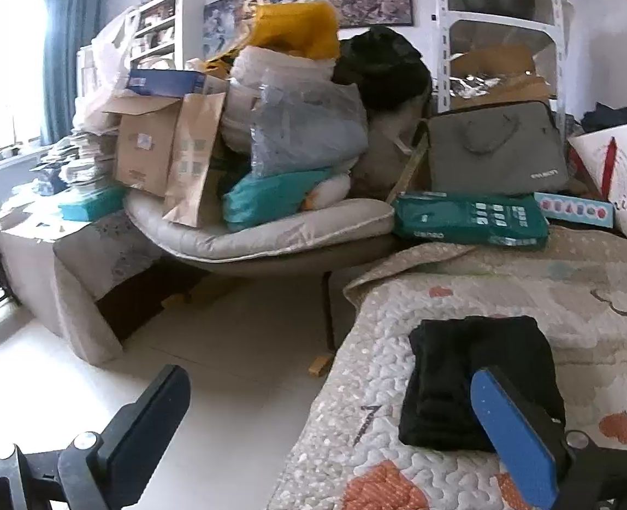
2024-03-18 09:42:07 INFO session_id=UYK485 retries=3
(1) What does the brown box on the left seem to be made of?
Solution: It seems to be made of cardboard.
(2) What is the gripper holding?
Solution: Nothing visible
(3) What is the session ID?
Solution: The session ID is UYK485.
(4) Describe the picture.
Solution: A cluttered room with boxes and bags piled on a cushioned seat, next to a patterned quilt with a folded black cloth on it, and gripper jaws in the foreground.
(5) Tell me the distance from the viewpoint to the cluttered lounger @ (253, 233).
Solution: The depth is 70.8 cm.
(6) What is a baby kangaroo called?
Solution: A joey
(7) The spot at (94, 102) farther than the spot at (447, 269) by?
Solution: The spot at (94, 102) sits 16.2 cm further back.
